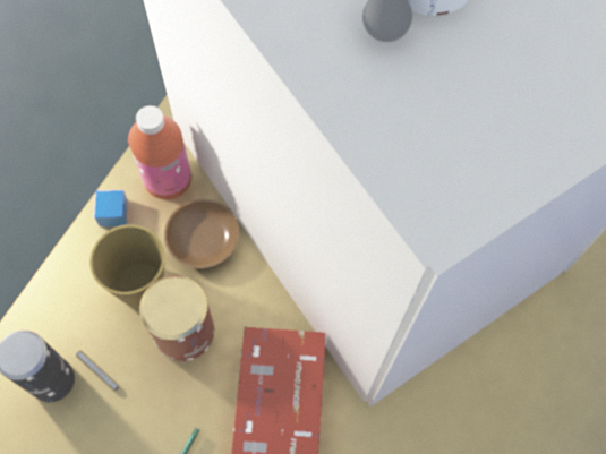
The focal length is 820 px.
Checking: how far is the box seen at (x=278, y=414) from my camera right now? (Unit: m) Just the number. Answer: 0.917
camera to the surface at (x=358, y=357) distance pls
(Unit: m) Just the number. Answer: 0.877
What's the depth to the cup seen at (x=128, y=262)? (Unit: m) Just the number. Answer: 1.031
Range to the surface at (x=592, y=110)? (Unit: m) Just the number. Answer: 0.596
